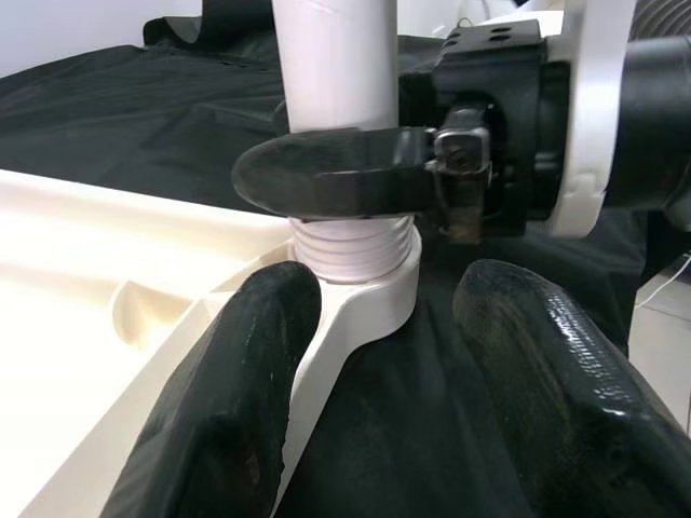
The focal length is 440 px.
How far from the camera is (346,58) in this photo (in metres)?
0.13

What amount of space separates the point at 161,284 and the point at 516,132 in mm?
144

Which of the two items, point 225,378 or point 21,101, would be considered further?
point 21,101

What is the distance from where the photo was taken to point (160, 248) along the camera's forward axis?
201 mm

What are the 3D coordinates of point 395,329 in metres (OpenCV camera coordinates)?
(0.019, 0.028, 0.180)

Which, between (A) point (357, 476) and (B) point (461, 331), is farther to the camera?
(A) point (357, 476)

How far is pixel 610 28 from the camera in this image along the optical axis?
0.332 feet

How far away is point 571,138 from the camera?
10.9 cm

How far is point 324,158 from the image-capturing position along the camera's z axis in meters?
0.12

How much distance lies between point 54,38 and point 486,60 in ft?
1.83

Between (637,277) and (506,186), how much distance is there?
4.64 inches

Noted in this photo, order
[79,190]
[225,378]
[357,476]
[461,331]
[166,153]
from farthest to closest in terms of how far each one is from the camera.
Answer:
[166,153] > [79,190] > [357,476] > [461,331] > [225,378]

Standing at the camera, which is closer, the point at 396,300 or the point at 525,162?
the point at 525,162

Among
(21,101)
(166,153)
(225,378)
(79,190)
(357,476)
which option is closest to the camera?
(225,378)

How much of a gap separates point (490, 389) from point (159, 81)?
46.5 cm

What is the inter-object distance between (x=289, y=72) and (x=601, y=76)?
8.7 centimetres

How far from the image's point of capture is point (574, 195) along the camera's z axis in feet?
0.38

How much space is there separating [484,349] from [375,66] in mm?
88

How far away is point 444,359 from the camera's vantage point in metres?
0.17

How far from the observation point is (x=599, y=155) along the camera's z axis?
10.9 centimetres

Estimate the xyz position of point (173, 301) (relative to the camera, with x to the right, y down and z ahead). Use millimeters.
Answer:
(-69, 16, 172)

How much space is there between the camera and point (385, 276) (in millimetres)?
164

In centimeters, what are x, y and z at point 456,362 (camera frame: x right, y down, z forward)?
(4.1, 3.9, 16.9)
